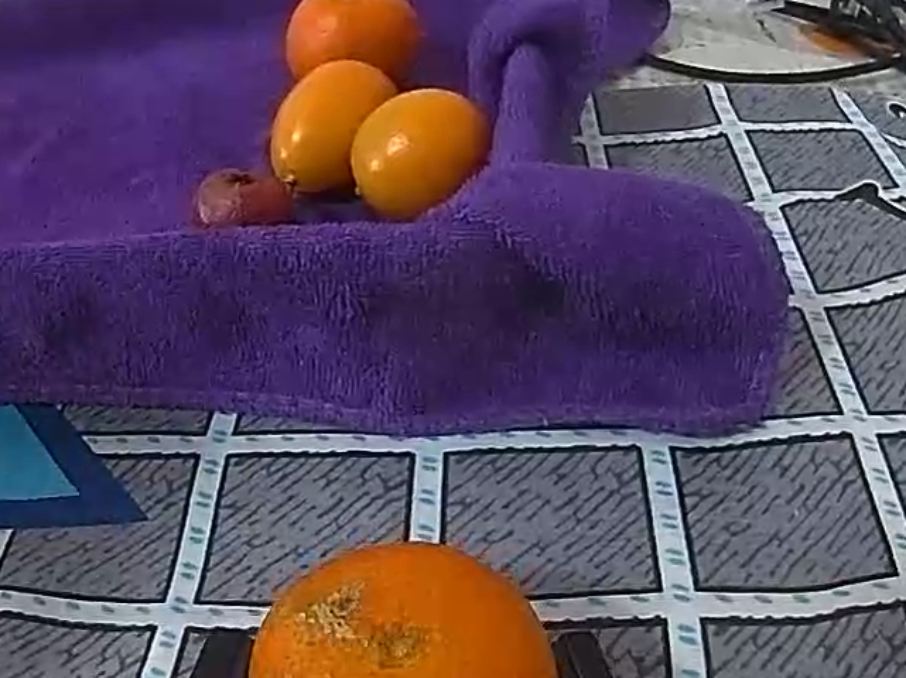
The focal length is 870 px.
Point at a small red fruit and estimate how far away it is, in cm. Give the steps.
Pixel: (231, 195)
Edge pixels: (195, 197), (291, 197)
Apparent span = 291 − 195 = 96 px
True span ≈ 2.3 cm
Distance from the camera = focal length × true span / apparent span = 870 × 2.3 / 96 = 20.8 cm
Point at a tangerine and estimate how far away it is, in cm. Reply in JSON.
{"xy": [365, 23], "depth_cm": 24.1}
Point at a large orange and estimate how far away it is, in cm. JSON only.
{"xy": [403, 673], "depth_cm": 9.8}
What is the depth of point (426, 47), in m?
0.277
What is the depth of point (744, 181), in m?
0.217
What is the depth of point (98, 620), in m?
0.146
